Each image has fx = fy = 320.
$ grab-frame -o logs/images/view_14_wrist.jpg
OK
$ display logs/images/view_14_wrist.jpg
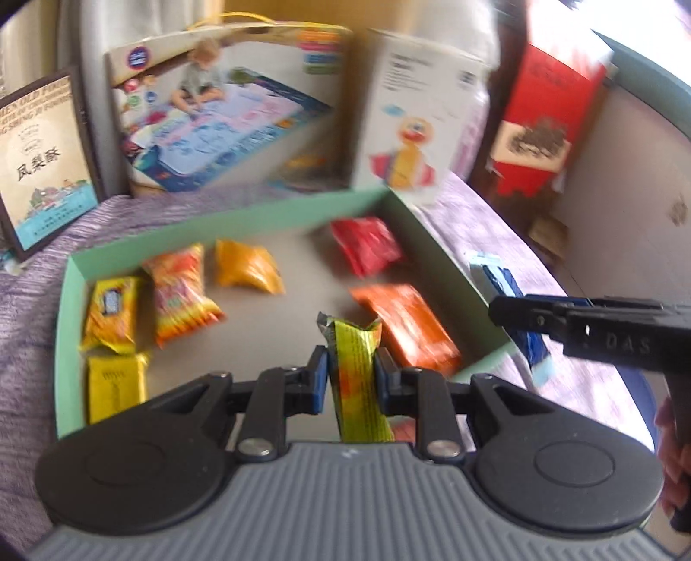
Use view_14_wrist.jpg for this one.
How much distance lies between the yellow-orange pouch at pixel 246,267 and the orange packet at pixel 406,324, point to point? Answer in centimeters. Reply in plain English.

About 16.1cm, straight-line.

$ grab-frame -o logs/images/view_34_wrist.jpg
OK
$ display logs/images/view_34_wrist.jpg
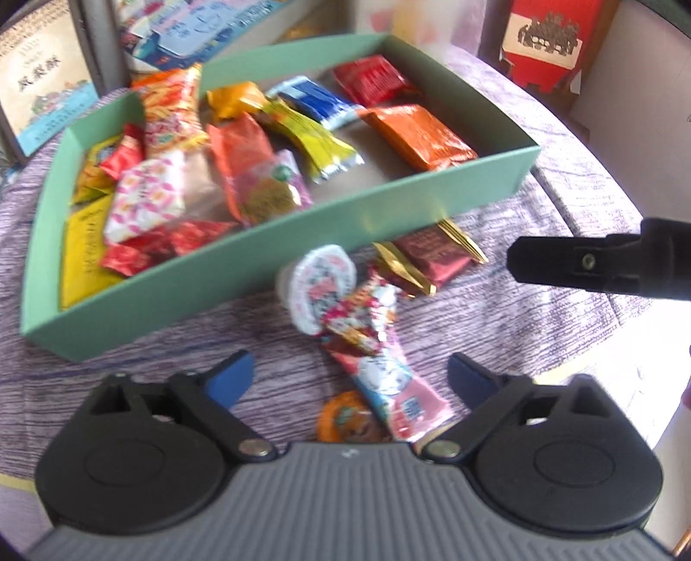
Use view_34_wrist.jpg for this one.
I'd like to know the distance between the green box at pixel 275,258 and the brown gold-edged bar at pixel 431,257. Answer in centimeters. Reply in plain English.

About 9.7cm, straight-line.

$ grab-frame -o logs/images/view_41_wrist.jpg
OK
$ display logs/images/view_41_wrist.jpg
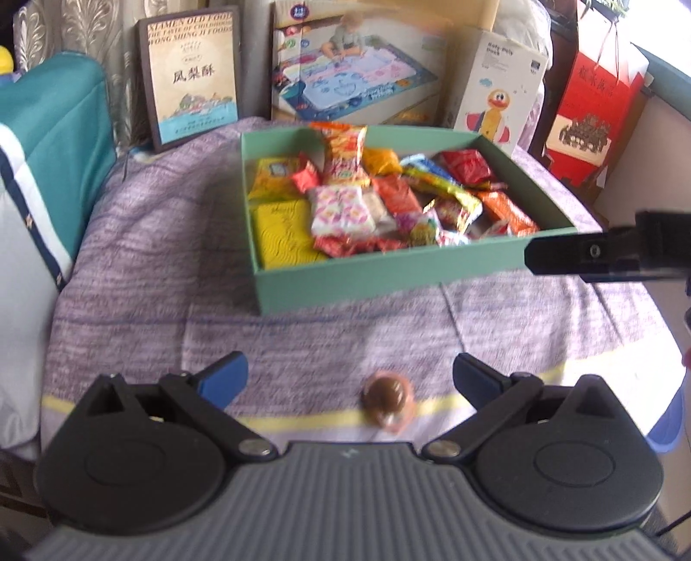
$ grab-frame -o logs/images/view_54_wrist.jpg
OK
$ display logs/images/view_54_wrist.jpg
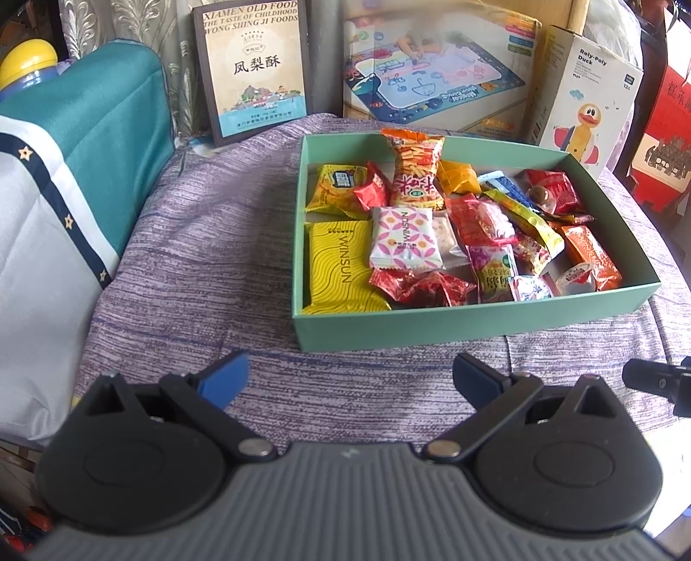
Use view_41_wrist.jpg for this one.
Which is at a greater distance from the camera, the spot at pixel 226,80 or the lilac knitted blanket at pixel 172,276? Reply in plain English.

The spot at pixel 226,80 lies farther out.

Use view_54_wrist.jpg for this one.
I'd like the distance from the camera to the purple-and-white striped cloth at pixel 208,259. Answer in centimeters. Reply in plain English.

I'd say 30.3cm.

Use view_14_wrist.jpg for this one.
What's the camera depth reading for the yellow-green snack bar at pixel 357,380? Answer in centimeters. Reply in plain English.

I'd say 13.4cm.

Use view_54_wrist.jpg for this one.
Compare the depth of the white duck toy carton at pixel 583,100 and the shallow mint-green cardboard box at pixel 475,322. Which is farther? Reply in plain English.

The white duck toy carton is the farther one.

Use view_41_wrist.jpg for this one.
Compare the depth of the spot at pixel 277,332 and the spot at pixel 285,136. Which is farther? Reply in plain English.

The spot at pixel 285,136, I'd say.

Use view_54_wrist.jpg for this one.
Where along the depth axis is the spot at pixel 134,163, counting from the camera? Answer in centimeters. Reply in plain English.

34.8cm.

